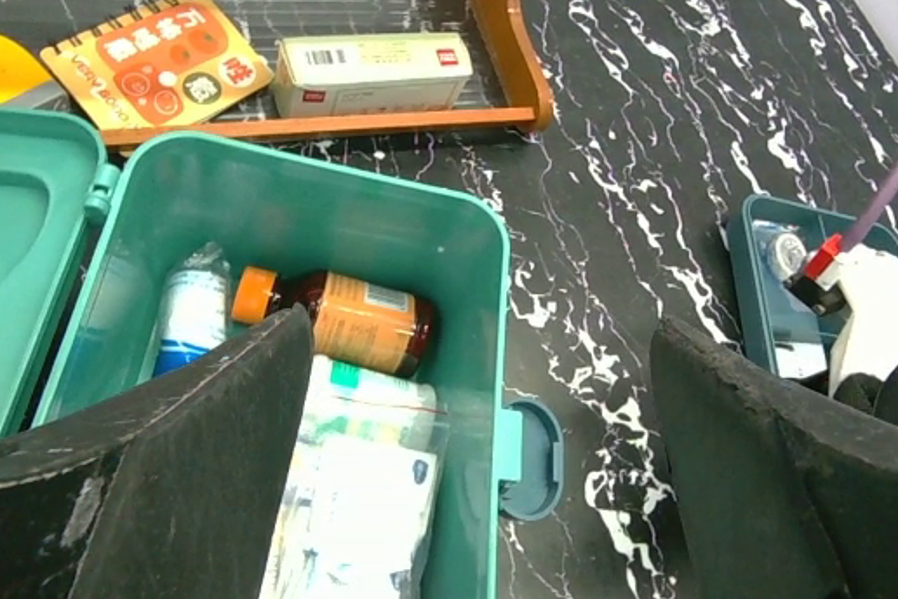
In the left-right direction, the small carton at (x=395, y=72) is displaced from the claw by 0.05m left.
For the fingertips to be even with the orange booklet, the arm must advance 0.26m.
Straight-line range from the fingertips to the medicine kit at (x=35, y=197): 0.22m.
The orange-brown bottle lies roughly 0.20m from the fingertips.
